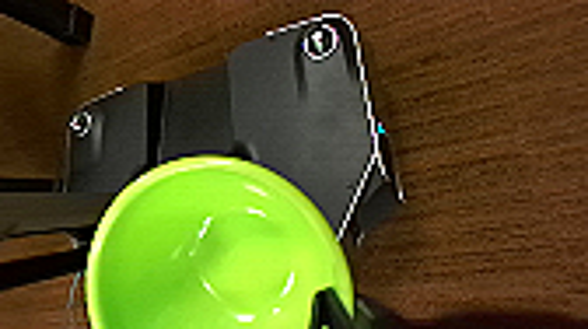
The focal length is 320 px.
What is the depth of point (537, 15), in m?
0.626
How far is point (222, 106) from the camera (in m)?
0.590
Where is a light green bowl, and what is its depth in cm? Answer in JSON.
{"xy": [215, 257], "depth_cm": 16.9}
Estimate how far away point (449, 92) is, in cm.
65.0
